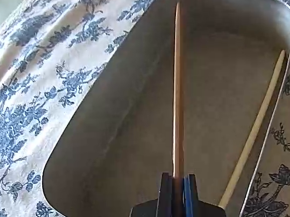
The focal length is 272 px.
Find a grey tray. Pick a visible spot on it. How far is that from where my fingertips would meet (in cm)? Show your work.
Where the fingertips would meet: pixel (179, 191), depth ≈ 12.9 cm
Grey tray: pixel (90, 101), depth ≈ 18.4 cm
Forward = object depth - fingertip depth = 18.4 - 12.9 = 5.5 cm
Right of the fingertips ≈ -6.2 cm
Down from the fingertips ≈ -4.7 cm
Total distance = sqrt(forward^2 + right^2 + down^2) = sqrt(5.5^2 + (-6.2)^2 + (-4.7)^2) = 9.5 cm
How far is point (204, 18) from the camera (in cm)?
24.5
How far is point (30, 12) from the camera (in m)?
0.37
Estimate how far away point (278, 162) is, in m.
0.19
